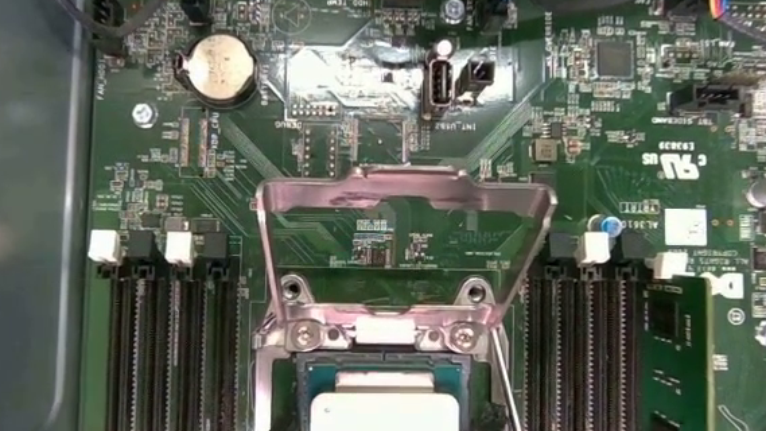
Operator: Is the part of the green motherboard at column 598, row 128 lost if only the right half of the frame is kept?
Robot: no
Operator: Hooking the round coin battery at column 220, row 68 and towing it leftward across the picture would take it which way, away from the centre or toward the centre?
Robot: away from the centre
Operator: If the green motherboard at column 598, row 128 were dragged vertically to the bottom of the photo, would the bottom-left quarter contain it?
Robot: no
